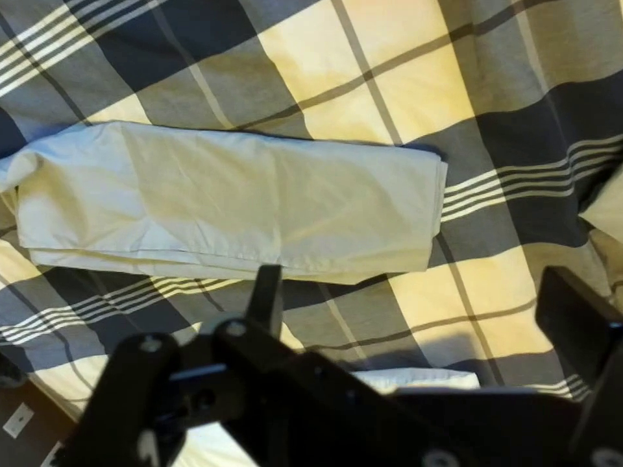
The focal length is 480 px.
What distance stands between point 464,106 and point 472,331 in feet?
0.916

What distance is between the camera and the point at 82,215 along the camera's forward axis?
0.569m

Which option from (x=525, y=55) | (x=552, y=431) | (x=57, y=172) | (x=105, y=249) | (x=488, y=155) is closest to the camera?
(x=552, y=431)

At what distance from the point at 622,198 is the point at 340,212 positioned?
0.266 metres

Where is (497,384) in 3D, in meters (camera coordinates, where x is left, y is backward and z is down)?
(-0.244, -0.622, 0.199)

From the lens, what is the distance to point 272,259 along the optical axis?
560 mm

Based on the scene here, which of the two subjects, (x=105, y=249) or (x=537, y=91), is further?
(x=105, y=249)

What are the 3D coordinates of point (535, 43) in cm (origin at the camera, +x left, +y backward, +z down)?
(-19.0, -40.3, -16.1)

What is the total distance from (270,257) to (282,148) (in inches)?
5.31

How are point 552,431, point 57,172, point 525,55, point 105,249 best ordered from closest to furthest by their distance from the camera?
point 552,431
point 525,55
point 57,172
point 105,249

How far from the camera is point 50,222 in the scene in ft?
1.891

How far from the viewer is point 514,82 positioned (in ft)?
1.373

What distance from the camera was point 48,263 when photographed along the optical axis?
0.616 metres

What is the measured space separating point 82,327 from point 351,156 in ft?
1.669

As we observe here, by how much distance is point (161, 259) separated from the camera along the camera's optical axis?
587 mm

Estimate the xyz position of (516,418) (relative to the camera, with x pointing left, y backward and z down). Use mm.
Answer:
(-39, -89, 35)

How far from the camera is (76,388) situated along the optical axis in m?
0.791

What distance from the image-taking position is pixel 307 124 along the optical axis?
0.486 m

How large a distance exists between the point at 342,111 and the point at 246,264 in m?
0.216

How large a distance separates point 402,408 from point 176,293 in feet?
2.014

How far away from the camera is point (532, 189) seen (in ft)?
1.553

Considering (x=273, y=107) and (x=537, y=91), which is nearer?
(x=537, y=91)

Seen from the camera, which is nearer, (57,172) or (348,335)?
(57,172)
